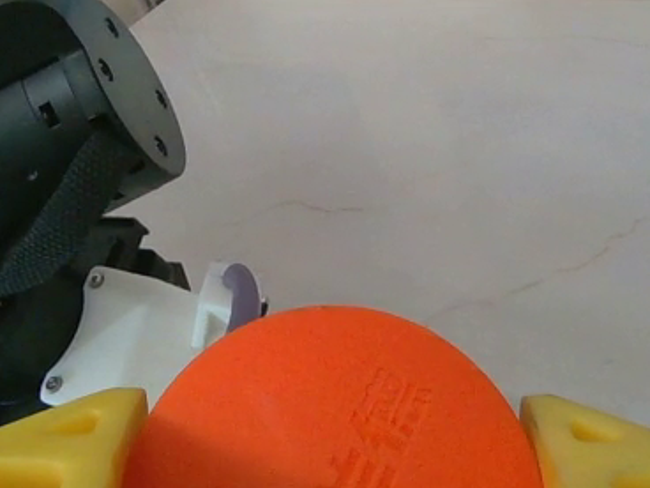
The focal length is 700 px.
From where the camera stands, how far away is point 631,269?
0.369 metres

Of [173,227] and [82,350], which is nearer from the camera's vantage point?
[82,350]

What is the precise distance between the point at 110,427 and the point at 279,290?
35.3 cm

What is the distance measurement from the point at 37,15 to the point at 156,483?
0.414 feet

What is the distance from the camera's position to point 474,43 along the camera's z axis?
0.567 meters

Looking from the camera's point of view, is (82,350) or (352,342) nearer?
(352,342)

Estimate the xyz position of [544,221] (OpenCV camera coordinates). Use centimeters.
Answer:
(13.0, -1.3, 41.1)

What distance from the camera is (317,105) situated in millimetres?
574

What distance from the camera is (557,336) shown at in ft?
1.168

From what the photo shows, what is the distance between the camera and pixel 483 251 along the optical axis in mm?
409

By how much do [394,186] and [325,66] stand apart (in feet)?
0.633

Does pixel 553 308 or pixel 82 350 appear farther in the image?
pixel 553 308

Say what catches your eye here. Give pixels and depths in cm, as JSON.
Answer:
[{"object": "round orange cap", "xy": [334, 441], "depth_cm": 8.2}]

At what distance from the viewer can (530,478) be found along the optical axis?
81 millimetres

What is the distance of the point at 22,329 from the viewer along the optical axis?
234 millimetres

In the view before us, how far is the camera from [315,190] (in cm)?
49.6

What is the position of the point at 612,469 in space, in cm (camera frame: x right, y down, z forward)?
(3.0, 2.4, 7.4)

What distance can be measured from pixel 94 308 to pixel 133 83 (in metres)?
0.097
